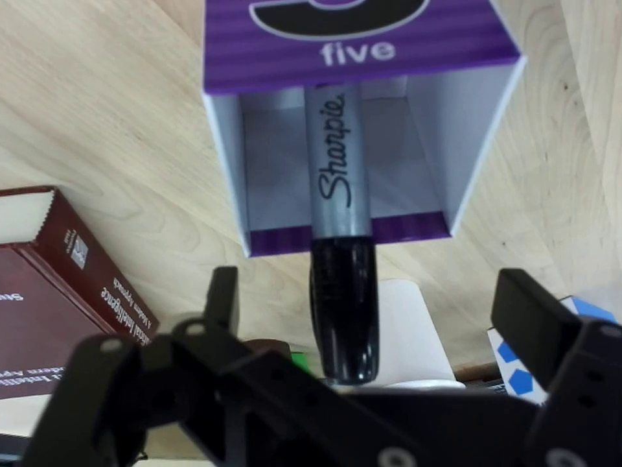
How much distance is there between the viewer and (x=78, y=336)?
326 mm

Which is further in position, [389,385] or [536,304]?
[389,385]

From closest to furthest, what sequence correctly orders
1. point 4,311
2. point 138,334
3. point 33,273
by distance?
point 33,273
point 4,311
point 138,334

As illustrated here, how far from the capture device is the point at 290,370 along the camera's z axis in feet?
0.304

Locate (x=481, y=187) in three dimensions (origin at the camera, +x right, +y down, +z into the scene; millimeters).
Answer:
(104, -28, 300)

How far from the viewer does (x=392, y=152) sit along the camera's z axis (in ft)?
0.702

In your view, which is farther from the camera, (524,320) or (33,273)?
(33,273)

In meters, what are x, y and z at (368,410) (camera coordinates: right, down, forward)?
(0.010, 0.030, 0.081)

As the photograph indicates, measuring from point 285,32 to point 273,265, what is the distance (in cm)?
22.9

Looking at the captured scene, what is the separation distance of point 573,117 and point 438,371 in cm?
18.4

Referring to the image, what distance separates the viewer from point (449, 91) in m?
0.168

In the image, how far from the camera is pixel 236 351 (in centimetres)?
10.4

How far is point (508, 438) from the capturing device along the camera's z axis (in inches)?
3.43

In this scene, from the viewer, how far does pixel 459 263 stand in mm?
380

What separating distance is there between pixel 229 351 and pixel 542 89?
0.209m

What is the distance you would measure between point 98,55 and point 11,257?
0.389 feet

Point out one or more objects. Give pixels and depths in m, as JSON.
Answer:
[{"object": "marker", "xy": [337, 195], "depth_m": 0.161}]

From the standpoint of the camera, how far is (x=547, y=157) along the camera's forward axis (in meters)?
0.283
